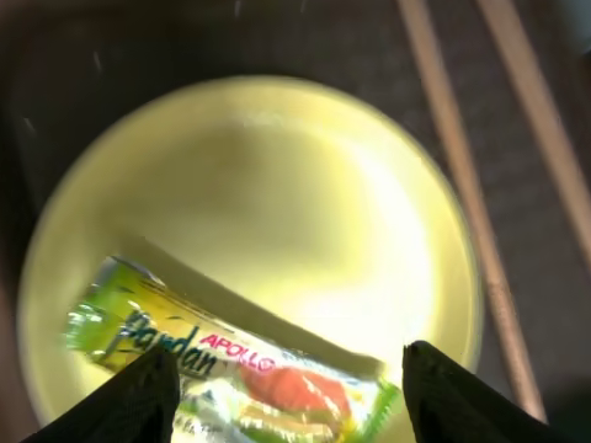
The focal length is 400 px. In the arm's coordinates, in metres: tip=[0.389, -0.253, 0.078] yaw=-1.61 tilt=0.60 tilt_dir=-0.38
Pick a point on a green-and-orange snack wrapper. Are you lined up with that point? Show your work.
Green-and-orange snack wrapper: at (222, 357)
Where the gripper would land if it went straight down: (241, 319)
Offset right in the image ~ -0.008 m
Offset up in the image ~ -0.014 m
Image right, in the arm's axes = (cos(yaw), sin(yaw)) = (cos(-1.61), sin(-1.61)) = (-0.039, -0.999)
Image up, in the arm's axes = (-sin(yaw), cos(yaw)) = (0.999, -0.039)
Move = offset right * image right + offset up * image up = -0.008 * (-0.039, -0.999) + (-0.014) * (0.999, -0.039) = (-0.014, 0.009) m
Goal = tip + move = (0.389, -0.253) + (-0.014, 0.009) = (0.375, -0.244) m
Distance to move = sqrt((-0.014)**2 + 0.009**2) = 0.017 m
Lined up (within 0.02 m)? 0.017 < 0.02, so yes
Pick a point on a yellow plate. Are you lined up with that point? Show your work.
Yellow plate: at (259, 209)
Where the gripper would land if it went straight down: (241, 319)
Offset right in the image ~ 0.007 m
Offset up in the image ~ 0.048 m
Image right, in the arm's axes = (cos(yaw), sin(yaw)) = (cos(-1.61), sin(-1.61)) = (-0.039, -0.999)
Image up, in the arm's axes = (-sin(yaw), cos(yaw)) = (0.999, -0.039)
Move = offset right * image right + offset up * image up = 0.007 * (-0.039, -0.999) + 0.048 * (0.999, -0.039) = (0.048, -0.009) m
Goal = tip + move = (0.389, -0.253) + (0.048, -0.009) = (0.437, -0.262) m
Distance to move = sqrt(0.048**2 + (-0.009)**2) = 0.049 m
Lined up (within 0.02 m)? 0.049 >= 0.02, so no
